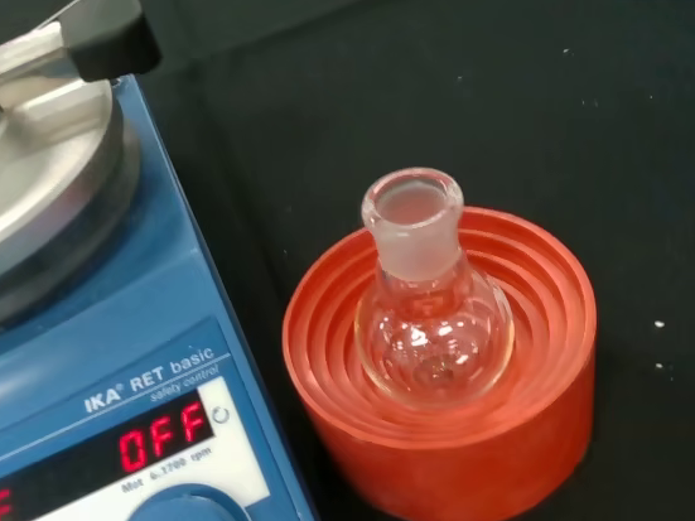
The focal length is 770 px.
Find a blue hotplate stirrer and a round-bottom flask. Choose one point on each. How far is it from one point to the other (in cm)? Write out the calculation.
Blue hotplate stirrer: pixel (63, 392), depth ≈ 24.1 cm
Round-bottom flask: pixel (429, 309), depth ≈ 22.2 cm
Difference across the image ≈ 11.4 cm
Depth difference = 24.1 − 22.2 = 1.9 cm
Distance = √(difference across the image² + depth difference²) = √(11.4² + 1.9²) = 11.6 cm
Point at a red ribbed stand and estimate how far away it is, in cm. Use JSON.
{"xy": [442, 444], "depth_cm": 20.5}
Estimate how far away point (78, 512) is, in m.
0.224
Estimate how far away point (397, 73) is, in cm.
41.0
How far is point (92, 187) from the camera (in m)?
0.267
